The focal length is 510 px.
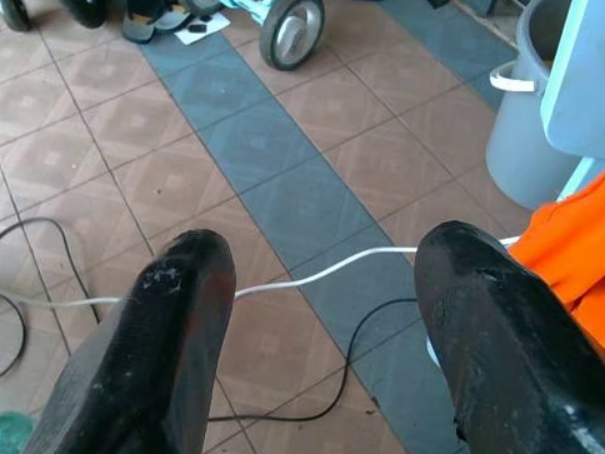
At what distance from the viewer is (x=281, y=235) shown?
0.961 metres

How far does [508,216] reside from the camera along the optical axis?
3.168 ft

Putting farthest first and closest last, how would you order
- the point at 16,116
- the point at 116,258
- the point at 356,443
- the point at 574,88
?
the point at 16,116
the point at 116,258
the point at 356,443
the point at 574,88

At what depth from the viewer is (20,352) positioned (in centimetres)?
86.6

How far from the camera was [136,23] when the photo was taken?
1.207 m

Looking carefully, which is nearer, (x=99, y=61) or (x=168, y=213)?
(x=168, y=213)

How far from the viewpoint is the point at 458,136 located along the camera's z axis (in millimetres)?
1058

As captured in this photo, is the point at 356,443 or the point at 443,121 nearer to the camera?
the point at 356,443

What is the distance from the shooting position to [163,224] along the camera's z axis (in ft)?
3.205

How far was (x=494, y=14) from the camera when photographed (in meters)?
1.232

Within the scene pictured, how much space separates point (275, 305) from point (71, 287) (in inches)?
14.63

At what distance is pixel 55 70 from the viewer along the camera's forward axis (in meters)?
1.180

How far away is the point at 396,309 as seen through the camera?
888mm

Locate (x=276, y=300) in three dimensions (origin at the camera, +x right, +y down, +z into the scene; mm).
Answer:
(-46, 130, 903)

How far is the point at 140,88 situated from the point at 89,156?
206 mm

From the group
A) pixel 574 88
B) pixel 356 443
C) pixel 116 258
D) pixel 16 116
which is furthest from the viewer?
pixel 16 116

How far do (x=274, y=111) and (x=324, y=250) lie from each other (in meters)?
0.346

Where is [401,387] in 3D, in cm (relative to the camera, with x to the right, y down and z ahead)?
(16.0, 25.9, 82.8)

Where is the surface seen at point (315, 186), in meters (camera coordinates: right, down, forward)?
(0.025, -0.079, 1.010)

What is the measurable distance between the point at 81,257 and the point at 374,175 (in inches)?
22.84

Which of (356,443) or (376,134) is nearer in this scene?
(356,443)

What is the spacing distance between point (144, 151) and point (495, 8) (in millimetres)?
901

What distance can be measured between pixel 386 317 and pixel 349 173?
0.301 meters
